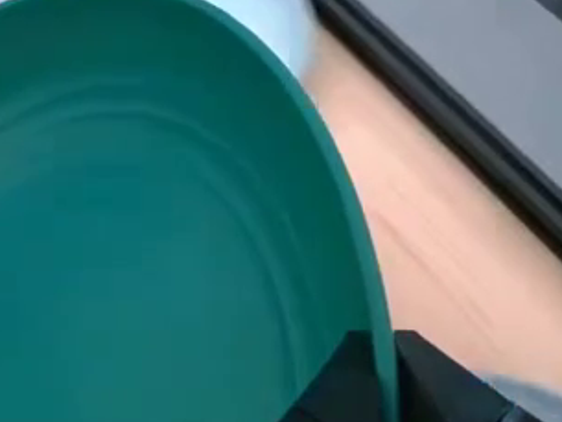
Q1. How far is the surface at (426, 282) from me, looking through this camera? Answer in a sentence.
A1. It's roughly 11.9 in from the lens.

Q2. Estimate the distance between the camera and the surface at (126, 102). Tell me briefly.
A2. Close to 6.8 in.

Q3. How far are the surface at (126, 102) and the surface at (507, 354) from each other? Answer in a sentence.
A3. That's roughly 8.5 in.

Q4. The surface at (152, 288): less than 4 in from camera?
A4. nope

